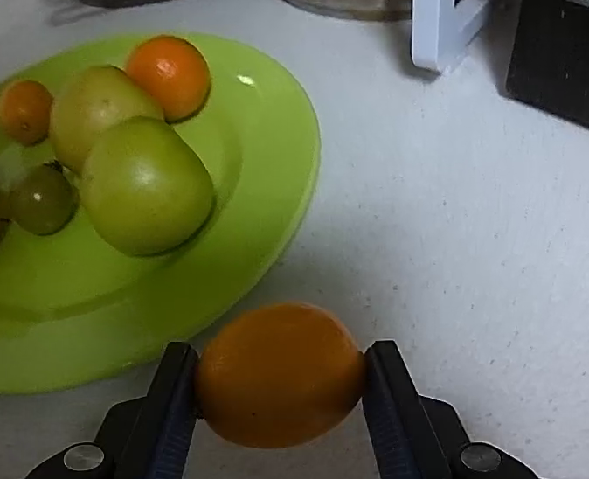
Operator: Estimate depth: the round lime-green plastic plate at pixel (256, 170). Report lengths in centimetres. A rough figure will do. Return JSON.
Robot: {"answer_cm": 22}
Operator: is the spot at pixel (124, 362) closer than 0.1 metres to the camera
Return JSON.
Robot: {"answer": false}
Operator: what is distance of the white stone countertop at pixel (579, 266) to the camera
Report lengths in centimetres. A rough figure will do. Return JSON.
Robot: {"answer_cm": 19}
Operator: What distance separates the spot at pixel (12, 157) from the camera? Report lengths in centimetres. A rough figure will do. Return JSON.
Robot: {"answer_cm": 25}
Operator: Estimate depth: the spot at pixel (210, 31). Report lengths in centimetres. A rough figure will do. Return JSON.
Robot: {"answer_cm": 33}
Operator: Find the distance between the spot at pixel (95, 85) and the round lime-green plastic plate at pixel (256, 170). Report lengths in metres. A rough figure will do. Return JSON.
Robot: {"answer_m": 0.08}
